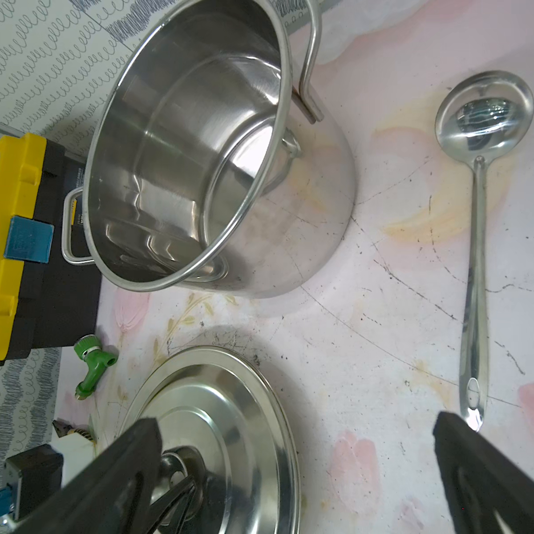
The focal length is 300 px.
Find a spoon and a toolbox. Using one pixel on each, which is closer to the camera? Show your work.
Spoon: at (486, 112), depth ≈ 25.3 cm
Toolbox: at (23, 301), depth ≈ 48.4 cm
Depths: 25.3 < 48.4
Closer to the camera: spoon
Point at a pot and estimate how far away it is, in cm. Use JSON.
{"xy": [219, 190], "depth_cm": 46.1}
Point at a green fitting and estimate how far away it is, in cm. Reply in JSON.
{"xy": [94, 357], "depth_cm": 52.7}
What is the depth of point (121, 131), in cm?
35.1
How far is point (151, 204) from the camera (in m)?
0.390
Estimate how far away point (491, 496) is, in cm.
7.0
